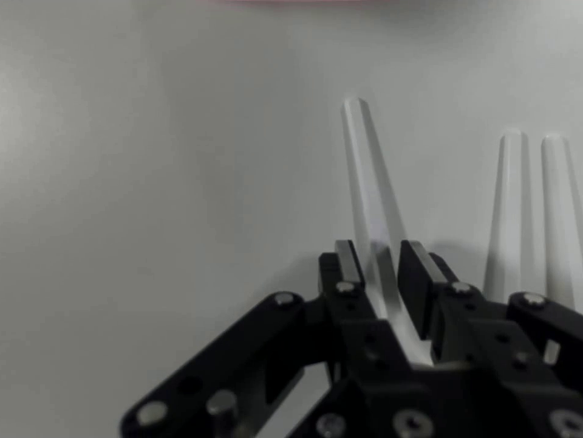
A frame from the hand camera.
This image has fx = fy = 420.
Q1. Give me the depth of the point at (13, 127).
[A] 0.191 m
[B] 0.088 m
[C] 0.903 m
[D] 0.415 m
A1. [A]

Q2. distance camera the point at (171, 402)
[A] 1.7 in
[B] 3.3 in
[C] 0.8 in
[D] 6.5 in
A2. [B]

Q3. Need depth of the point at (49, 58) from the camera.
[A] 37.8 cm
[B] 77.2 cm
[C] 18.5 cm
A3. [C]

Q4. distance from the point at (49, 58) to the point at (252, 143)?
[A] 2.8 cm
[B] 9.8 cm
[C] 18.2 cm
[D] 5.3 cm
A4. [B]

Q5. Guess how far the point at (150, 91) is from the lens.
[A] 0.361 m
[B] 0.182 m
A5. [B]

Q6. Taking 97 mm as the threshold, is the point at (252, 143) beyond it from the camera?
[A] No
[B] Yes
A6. [B]

